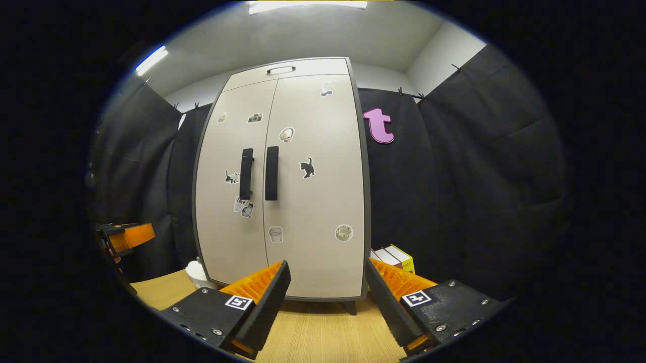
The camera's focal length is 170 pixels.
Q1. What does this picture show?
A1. A fisheye view from a gripper with orange-lined fingers facing a pale two-door cabinet with dark handles and stickers, with black curtains around it.

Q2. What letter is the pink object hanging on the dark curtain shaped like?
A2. A lowercase t

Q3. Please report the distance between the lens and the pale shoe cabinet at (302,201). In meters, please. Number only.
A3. 0.395

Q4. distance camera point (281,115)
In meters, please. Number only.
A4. 0.427

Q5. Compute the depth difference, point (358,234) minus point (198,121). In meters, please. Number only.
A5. -0.507

